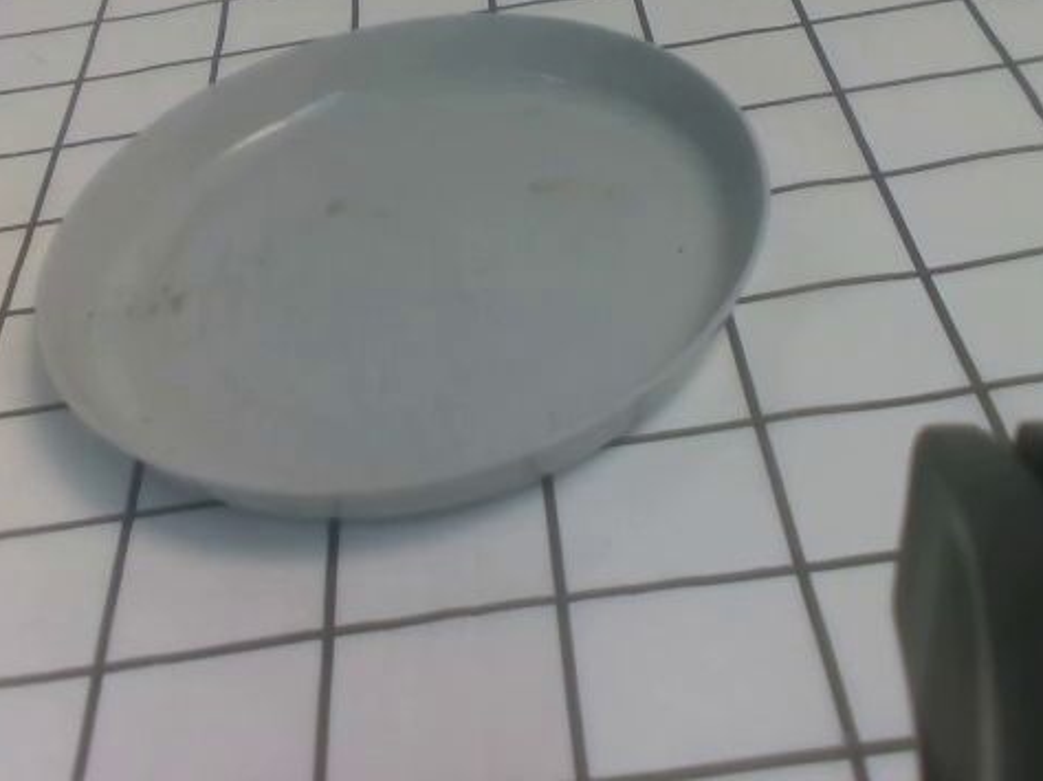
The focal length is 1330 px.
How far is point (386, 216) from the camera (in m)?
0.375
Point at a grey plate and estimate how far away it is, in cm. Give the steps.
Location: (410, 262)
Endpoints: (43, 347), (767, 189)
Size in the image = √((767 − 43)² + (347 − 189)²) = 741 px
Real size ≈ 18.6 cm
Distance = focal length × real size ÷ size in the image = 1330 × 18.6 ÷ 741 = 33.4 cm
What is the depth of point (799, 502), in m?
0.282
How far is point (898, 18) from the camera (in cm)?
41.4
